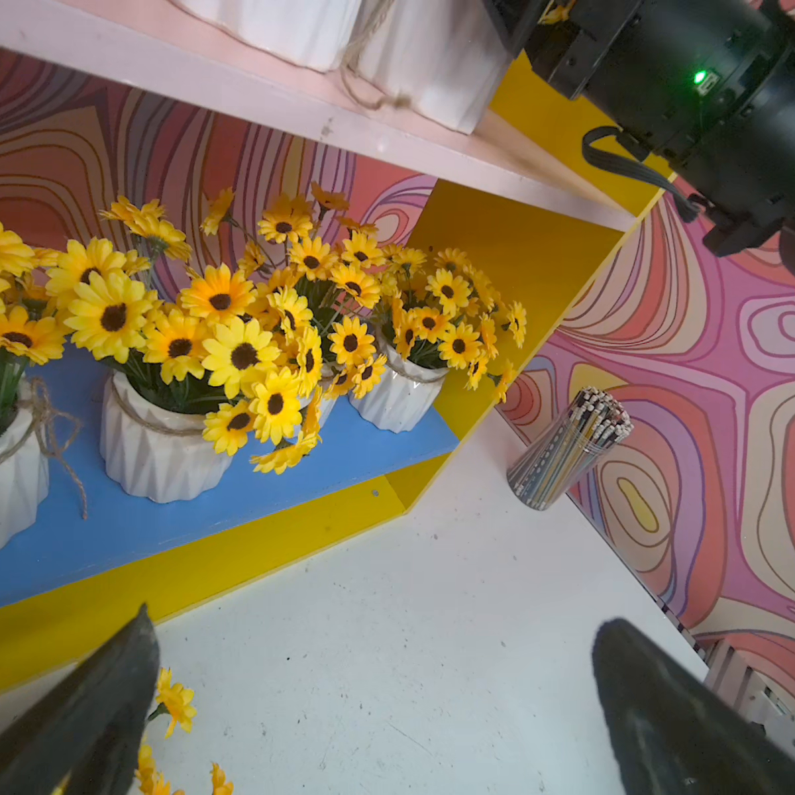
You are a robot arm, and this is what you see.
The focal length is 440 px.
1. Is the sunflower pot @ (x=165, y=465) closer to the image's left edge than to its right edge?
Yes
2. To slide the sunflower pot @ (x=165, y=465) toward the centre of the photo, which side of it should you push on, right or left?
Left
